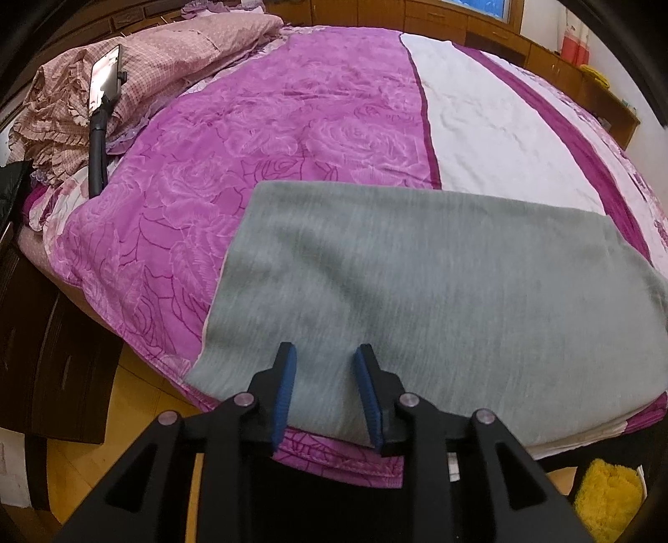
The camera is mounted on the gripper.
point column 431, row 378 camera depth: 11 centimetres
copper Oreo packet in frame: no
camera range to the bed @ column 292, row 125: 22 centimetres
